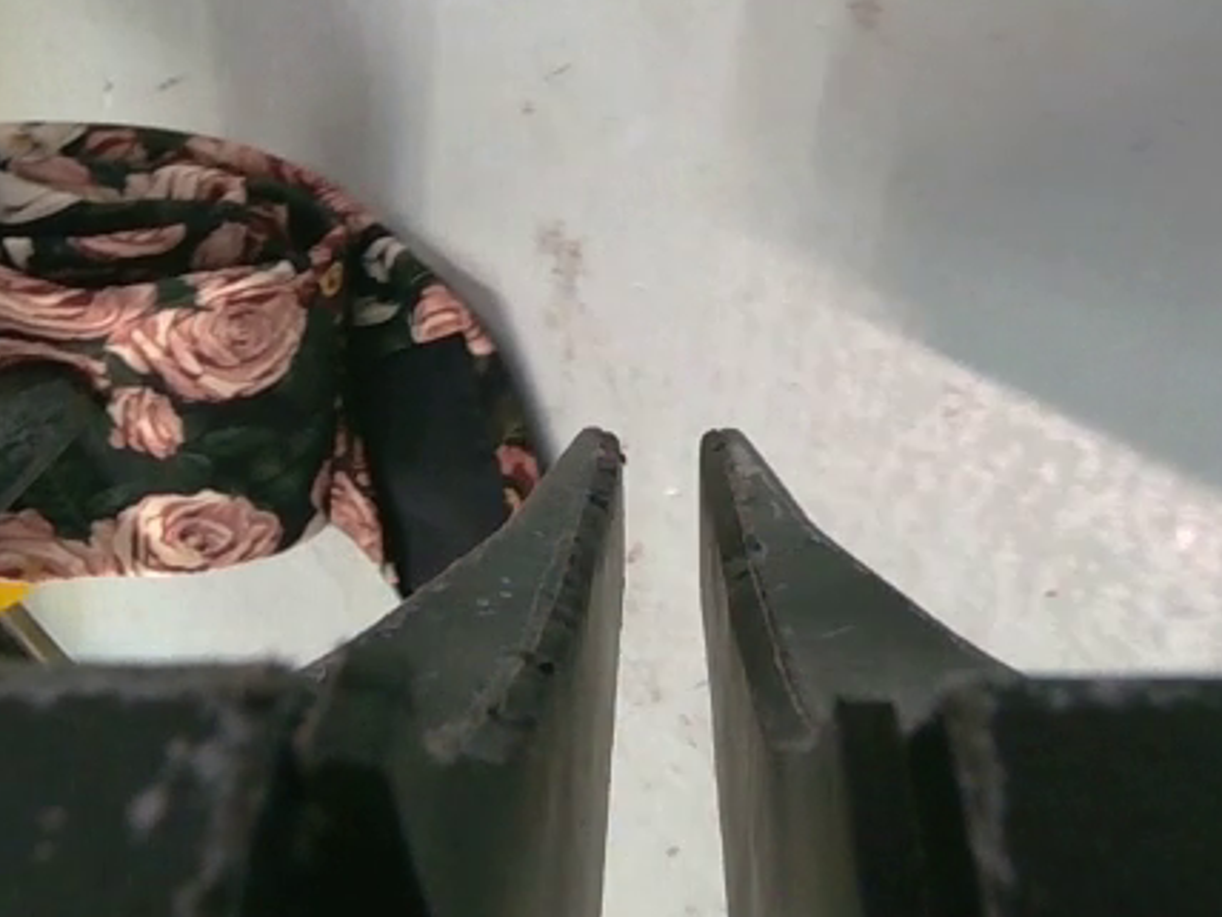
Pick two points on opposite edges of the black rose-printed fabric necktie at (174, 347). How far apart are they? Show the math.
True size ≈ 7.6 cm
Endpoints: (168, 572), (180, 135)
Apparent size = √((180 − 168)² + (572 − 135)²) = 437 px
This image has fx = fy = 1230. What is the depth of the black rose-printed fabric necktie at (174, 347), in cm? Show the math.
Depth = focal length × true size / apparent size = 1230 × 7.6 / 437 = 21.4 cm
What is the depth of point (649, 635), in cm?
21.3
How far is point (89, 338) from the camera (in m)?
0.19
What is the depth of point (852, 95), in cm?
15.2
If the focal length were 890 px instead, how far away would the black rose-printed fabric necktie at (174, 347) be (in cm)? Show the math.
Depth = focal length × true size / apparent size = 890 × 7.6 / 437 = 15.5 cm
